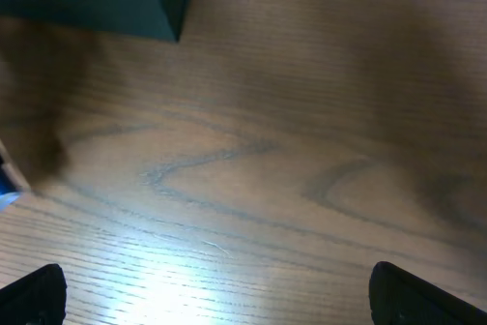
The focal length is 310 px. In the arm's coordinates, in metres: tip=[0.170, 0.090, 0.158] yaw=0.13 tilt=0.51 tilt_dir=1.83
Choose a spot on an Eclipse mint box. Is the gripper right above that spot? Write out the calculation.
Eclipse mint box: pixel (151, 18)
Where the gripper would land: (228, 229)
Offset right in the image: about -0.059 m
Offset up in the image: about 0.165 m
Image right, in the arm's axes = (cos(yaw), sin(yaw)) = (cos(0.13), sin(0.13)) = (0.992, 0.130)
Image up, in the arm's axes = (-sin(yaw), cos(yaw)) = (-0.130, 0.992)
Move = offset right * image right + offset up * image up = -0.059 * (0.992, 0.130) + 0.165 * (-0.130, 0.992) = (-0.080, 0.156) m
Target = tip + move = (0.170, 0.090) + (-0.080, 0.156) = (0.090, 0.246) m
Length of the move = sqrt((-0.080)^2 + 0.156^2) = 0.175 m
Lined up (within 0.02 m)? 0.175 >= 0.02, so no
